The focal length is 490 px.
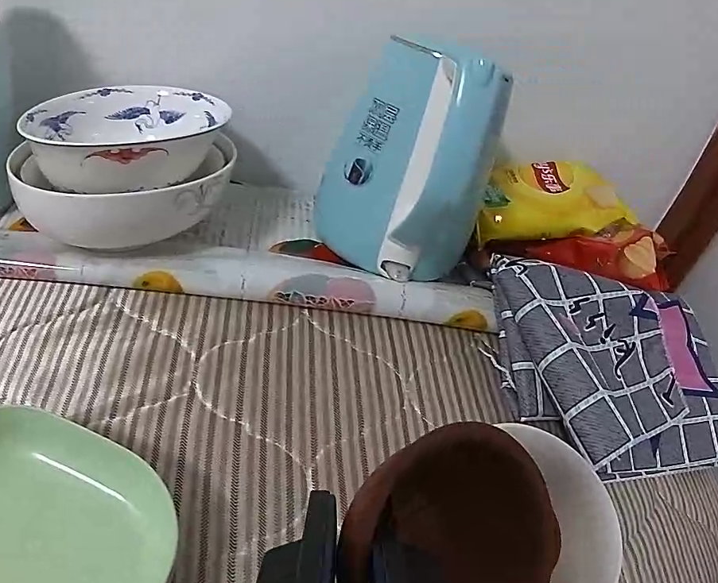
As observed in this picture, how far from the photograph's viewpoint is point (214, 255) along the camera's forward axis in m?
0.372

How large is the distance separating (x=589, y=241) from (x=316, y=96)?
0.309 m

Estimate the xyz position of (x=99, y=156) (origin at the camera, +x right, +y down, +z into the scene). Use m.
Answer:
(-0.173, -0.099, 0.293)

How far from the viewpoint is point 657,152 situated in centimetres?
54.2

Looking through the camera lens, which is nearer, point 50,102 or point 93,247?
point 93,247

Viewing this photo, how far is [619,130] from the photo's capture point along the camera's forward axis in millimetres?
522

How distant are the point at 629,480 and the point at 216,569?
0.325 m

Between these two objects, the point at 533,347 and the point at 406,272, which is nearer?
the point at 533,347

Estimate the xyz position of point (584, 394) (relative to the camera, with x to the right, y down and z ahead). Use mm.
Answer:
(159, 67, 313)

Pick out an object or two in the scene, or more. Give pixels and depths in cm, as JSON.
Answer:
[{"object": "dark brown dish", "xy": [463, 530], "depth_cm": 11.9}, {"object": "striped bed cover", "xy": [229, 387], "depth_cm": 30.2}, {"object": "green square plates", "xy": [26, 546], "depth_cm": 17.7}]

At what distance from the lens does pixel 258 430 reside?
0.285 m

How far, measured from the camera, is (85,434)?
0.210m

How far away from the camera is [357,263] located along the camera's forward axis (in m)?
0.418

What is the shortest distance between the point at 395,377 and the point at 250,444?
0.122 meters

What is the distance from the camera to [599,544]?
0.229 m

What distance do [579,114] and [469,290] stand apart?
0.285 metres

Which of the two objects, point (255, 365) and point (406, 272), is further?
point (406, 272)

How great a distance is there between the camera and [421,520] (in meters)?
0.119
